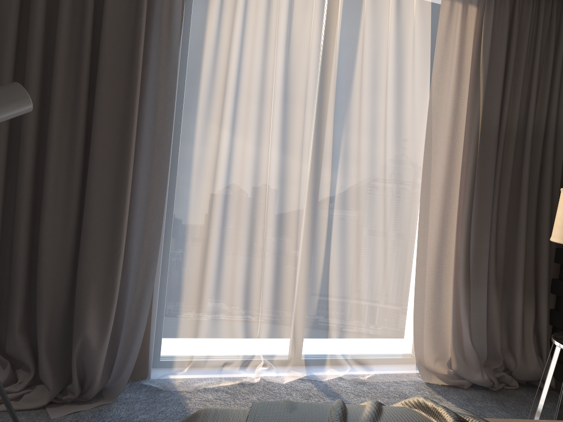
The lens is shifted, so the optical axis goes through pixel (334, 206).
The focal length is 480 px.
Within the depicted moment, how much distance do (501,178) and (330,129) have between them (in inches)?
46.3

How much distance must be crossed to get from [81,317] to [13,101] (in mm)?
986

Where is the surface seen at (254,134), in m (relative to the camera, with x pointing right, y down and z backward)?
(-0.43, -0.39, -2.62)

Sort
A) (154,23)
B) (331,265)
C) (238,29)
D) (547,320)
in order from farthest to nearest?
(547,320), (331,265), (238,29), (154,23)

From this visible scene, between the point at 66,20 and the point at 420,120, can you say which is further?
the point at 420,120

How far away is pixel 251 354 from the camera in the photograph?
8.80ft

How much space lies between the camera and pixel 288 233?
8.75ft

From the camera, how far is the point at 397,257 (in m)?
2.97

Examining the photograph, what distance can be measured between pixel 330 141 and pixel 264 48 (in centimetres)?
61

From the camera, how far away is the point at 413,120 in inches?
114

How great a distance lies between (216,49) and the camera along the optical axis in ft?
8.24

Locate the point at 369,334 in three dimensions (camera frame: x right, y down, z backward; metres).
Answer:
(0.21, 0.79, -2.95)

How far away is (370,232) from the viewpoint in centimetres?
288

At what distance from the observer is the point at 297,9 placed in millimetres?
2604

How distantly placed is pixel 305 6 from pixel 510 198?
1750 mm

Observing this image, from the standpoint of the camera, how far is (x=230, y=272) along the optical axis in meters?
2.62

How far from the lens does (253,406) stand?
119 cm

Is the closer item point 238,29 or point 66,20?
point 66,20

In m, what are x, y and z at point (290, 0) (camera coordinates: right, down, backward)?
(-0.24, -1.11, -2.62)

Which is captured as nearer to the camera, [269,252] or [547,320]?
[269,252]

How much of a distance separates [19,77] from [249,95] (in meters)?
1.07

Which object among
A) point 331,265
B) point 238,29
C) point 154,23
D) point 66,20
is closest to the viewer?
point 66,20

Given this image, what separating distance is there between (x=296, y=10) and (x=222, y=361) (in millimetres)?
1968
